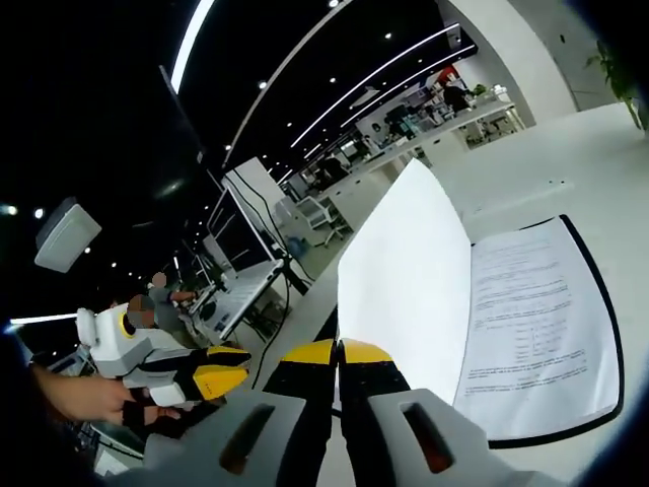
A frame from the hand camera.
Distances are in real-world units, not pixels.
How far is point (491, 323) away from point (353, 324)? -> They're about 18.2 centimetres apart.
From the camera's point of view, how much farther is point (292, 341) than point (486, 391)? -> My estimate is 32.5 centimetres.
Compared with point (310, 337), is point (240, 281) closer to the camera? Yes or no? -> no
